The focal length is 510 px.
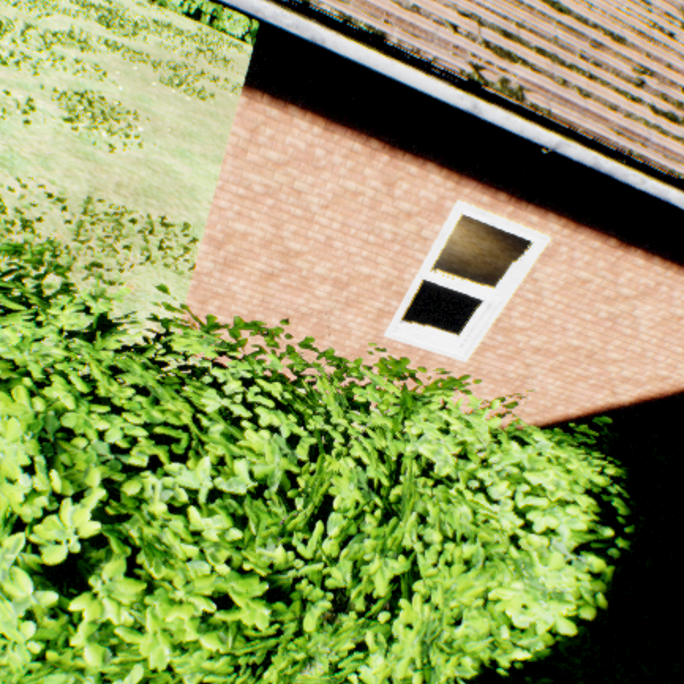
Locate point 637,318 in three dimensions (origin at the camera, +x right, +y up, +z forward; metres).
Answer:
(3.19, 0.25, 5.61)

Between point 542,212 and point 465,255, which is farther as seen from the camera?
point 465,255

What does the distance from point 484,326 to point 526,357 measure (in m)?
0.71

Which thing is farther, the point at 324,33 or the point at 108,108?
the point at 108,108

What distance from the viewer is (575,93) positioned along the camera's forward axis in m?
4.28

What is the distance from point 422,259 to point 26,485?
4.22 metres

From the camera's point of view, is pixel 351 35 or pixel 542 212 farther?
pixel 542 212

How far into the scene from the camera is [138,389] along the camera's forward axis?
2710 millimetres

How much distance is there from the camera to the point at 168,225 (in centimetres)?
766

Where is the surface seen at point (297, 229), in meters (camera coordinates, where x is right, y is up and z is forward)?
(-0.42, 1.05, 4.77)

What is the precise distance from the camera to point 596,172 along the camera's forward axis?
168 inches

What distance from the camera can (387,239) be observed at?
4.89 metres

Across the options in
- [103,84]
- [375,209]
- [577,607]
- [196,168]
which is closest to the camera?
[577,607]

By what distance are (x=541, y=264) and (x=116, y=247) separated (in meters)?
5.25

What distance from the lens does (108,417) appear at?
1.70m

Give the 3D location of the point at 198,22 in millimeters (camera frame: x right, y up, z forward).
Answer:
(-7805, 17189, 27493)

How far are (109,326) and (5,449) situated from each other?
1.17 m

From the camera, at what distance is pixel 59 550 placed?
1.37m

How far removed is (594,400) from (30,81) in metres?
12.1

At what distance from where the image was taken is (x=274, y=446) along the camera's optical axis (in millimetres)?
2017

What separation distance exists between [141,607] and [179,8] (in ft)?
105

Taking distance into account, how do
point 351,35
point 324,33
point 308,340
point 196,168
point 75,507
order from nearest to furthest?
point 75,507
point 308,340
point 324,33
point 351,35
point 196,168

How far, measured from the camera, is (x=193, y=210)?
335 inches
